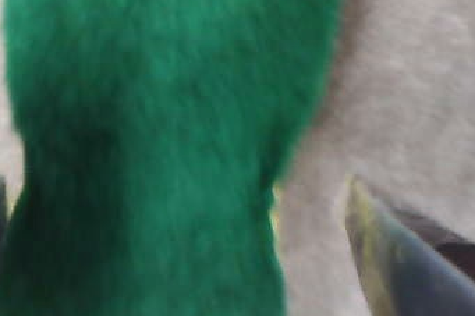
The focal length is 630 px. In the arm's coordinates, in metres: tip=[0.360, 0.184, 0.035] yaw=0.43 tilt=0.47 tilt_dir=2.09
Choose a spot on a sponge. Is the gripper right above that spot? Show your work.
Sponge: pixel (160, 144)
Going straight down, the gripper lands at: (177, 193)
Gap right in the image ≈ -0.003 m
Gap up in the image ≈ 0.010 m
Image right, in the arm's axes = (cos(yaw), sin(yaw)) = (cos(0.43), sin(0.43)) = (0.909, 0.417)
Image up, in the arm's axes = (-sin(yaw), cos(yaw)) = (-0.417, 0.909)
Move = gap right · image right + gap up · image up = -0.003 · (0.909, 0.417) + 0.010 · (-0.417, 0.909) = (-0.007, 0.008) m
New position = tip + move = (0.360, 0.184) + (-0.007, 0.008) = (0.353, 0.192) m
Length of the move = √((-0.007)² + 0.008²) = 0.011 m
Lined up (within 0.02 m)? 0.011 < 0.02, so yes
